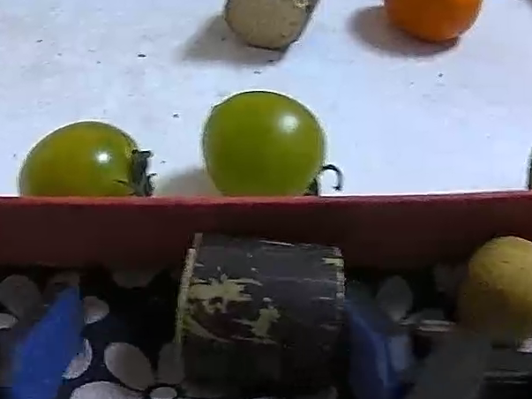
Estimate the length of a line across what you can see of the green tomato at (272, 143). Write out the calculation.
Actual size ≈ 3.5 cm
Edge pixels: (202, 143), (325, 143)
Size in pixels = 325 - 202 = 123 px
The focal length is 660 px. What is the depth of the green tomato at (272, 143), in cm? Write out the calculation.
Depth = focal length × actual size / size in pixels = 660 × 3.5 / 123 = 18.8 cm
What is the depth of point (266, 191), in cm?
18.0
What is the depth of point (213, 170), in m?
0.18
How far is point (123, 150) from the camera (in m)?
0.17
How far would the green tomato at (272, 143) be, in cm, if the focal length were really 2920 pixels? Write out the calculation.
Depth = focal length × actual size / size in pixels = 2920 × 3.5 / 123 = 83.1 cm
